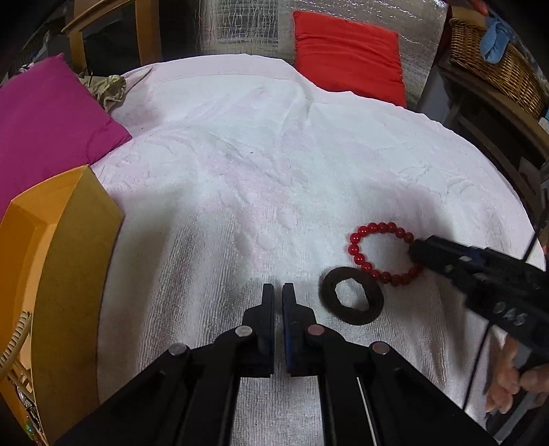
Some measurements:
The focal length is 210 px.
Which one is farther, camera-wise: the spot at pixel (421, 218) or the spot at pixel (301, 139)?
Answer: The spot at pixel (301, 139).
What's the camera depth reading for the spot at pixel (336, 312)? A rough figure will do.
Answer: 0.13 meters.
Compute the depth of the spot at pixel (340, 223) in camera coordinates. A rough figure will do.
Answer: 0.17 meters.
